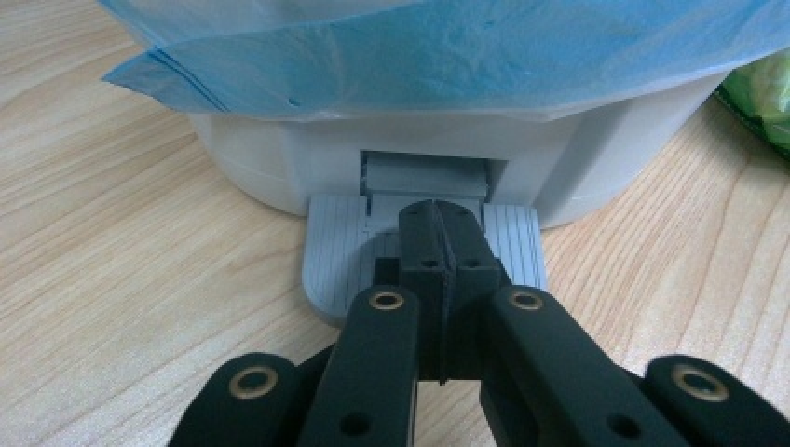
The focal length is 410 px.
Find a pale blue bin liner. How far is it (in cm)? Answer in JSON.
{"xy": [448, 56], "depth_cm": 6.8}
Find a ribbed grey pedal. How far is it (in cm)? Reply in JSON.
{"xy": [338, 261], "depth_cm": 11.1}
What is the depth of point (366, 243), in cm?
10.7
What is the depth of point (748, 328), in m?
0.122
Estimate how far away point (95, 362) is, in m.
0.103
